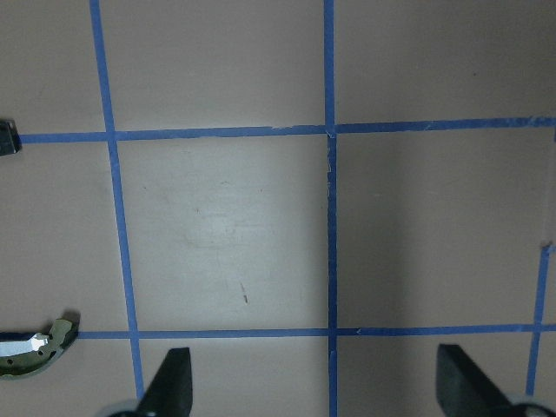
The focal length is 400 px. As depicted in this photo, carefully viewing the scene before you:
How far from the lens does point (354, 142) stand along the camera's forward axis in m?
0.43

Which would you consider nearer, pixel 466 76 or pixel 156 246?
pixel 466 76

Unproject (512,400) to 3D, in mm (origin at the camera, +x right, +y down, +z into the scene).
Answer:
(287, 235, 496)

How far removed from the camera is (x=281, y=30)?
41.2 cm

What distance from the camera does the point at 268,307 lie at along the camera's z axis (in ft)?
1.57

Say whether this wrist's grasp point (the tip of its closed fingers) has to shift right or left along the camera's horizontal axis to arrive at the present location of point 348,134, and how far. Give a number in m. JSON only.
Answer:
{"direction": "right", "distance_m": 0.061}

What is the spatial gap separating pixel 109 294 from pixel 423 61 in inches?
17.30

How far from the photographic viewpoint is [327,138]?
0.43 metres

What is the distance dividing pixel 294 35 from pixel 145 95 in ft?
0.56

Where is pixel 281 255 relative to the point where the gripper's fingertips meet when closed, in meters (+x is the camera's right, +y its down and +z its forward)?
(-0.011, -0.005, 0.304)

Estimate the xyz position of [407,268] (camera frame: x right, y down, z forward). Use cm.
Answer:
(14.7, 6.8, 46.3)

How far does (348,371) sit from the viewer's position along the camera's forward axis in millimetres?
494

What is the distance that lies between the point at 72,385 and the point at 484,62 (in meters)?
0.61

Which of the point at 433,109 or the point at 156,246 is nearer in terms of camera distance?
the point at 433,109

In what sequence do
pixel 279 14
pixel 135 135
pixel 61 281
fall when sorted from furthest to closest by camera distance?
pixel 61 281 > pixel 135 135 > pixel 279 14

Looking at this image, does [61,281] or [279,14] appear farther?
[61,281]

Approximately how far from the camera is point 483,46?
1.343 ft

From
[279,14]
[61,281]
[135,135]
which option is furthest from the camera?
[61,281]

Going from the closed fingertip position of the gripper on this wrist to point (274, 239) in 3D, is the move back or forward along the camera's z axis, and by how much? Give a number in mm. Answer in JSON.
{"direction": "forward", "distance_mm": 300}

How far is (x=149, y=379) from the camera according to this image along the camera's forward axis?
50.4 cm

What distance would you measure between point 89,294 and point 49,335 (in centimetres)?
6.3

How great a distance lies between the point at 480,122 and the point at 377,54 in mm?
131

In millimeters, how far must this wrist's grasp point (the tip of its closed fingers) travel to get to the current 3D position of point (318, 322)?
332

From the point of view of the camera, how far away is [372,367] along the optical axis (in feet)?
1.61

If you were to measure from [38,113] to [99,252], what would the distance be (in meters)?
0.17

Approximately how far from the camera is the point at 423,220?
45.1 centimetres

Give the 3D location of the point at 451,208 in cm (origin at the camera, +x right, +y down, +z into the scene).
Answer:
(18.9, -0.1, 44.7)
